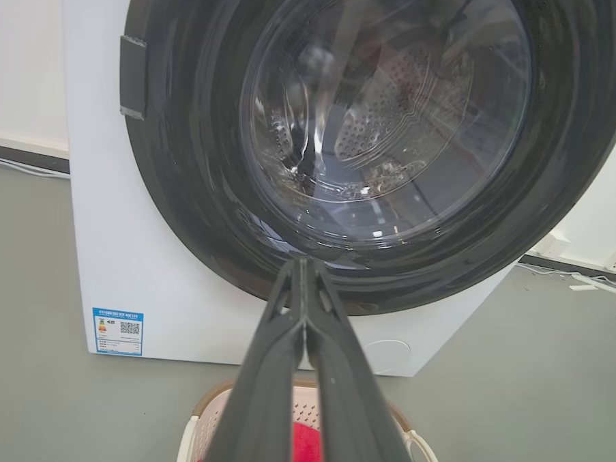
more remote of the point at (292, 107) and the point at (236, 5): The point at (292, 107)
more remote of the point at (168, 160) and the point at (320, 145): The point at (320, 145)
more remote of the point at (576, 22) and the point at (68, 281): The point at (68, 281)
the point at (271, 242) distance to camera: 0.388 m
